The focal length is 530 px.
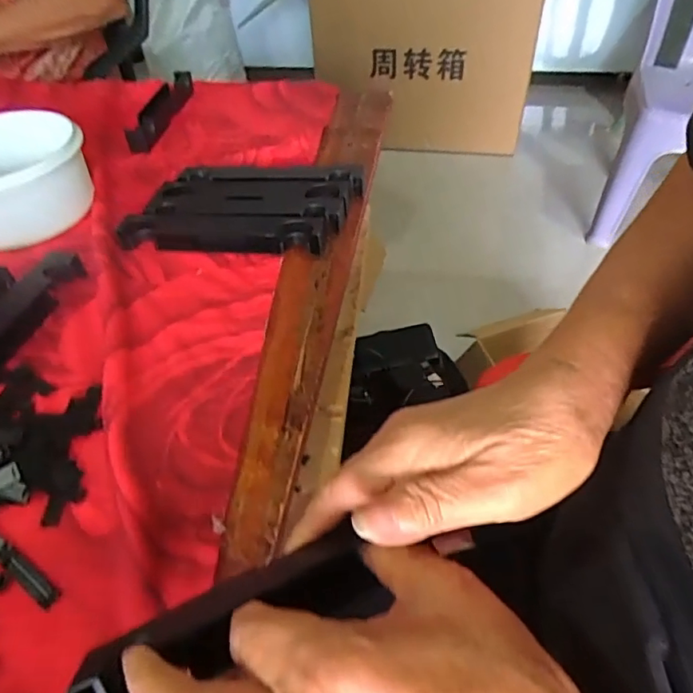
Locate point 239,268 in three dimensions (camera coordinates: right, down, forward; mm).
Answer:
(-98, -71, 480)

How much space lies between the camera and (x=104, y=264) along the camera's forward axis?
0.466m

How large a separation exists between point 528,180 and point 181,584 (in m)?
1.535

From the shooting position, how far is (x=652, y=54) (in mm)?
1125

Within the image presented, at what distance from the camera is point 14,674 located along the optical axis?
10.48 inches

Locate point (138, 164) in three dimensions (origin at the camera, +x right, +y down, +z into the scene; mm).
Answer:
(-250, -219, 634)

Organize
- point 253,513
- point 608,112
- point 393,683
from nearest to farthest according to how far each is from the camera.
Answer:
point 393,683, point 253,513, point 608,112

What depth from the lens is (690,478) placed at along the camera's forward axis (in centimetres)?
18.5

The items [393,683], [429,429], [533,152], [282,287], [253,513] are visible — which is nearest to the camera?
[393,683]

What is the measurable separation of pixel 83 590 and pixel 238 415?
13.5 cm

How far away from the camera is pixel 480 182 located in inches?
59.60

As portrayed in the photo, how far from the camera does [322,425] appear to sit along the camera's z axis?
0.379m

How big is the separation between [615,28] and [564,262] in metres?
1.462

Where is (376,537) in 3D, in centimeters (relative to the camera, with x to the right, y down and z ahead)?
(1.1, 7.1, 19.6)

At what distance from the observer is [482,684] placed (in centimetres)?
16.0

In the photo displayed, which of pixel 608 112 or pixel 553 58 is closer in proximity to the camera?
pixel 608 112

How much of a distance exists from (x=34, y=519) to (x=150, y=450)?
0.249ft

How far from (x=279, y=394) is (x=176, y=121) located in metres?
0.488

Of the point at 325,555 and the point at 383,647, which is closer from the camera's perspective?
the point at 383,647

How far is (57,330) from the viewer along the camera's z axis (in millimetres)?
439

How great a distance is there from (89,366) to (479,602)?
1.104 ft

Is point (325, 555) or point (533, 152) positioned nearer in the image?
point (325, 555)

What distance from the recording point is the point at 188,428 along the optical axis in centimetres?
36.3
